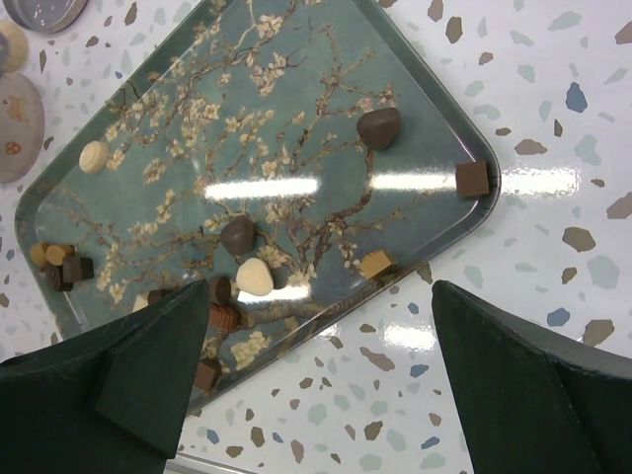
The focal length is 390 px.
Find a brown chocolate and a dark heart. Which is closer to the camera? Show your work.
Brown chocolate: at (238, 234), depth ≈ 32.6 cm
Dark heart: at (378, 125), depth ≈ 28.7 cm
Compare the depths: 28.7 < 32.6
Closer to the camera: dark heart
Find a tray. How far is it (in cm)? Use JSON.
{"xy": [233, 122], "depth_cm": 35.5}
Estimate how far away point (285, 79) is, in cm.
33.8
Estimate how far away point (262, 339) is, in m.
0.349
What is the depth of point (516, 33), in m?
0.282
